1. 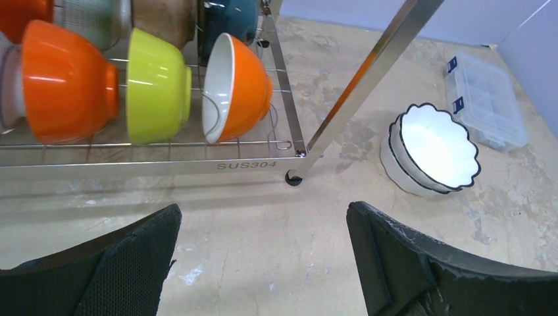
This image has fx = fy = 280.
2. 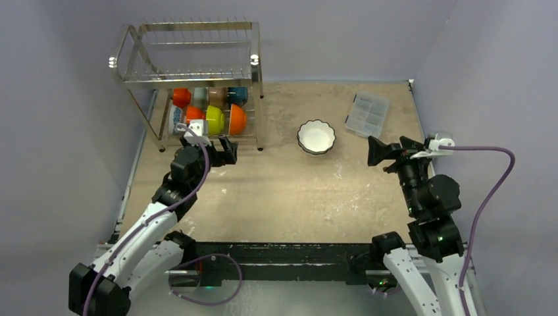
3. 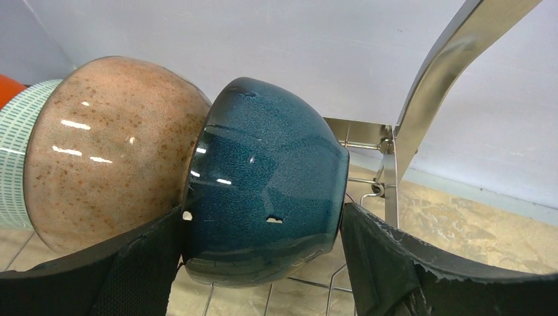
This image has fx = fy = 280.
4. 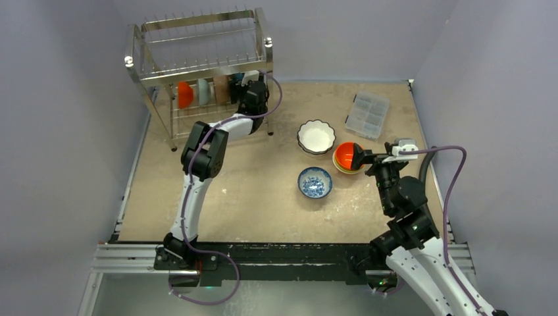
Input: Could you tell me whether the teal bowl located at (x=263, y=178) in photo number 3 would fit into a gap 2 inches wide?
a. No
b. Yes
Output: a.
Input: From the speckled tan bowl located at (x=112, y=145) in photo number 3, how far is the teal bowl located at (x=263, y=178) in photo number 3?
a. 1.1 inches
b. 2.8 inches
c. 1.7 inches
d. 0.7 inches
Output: b.
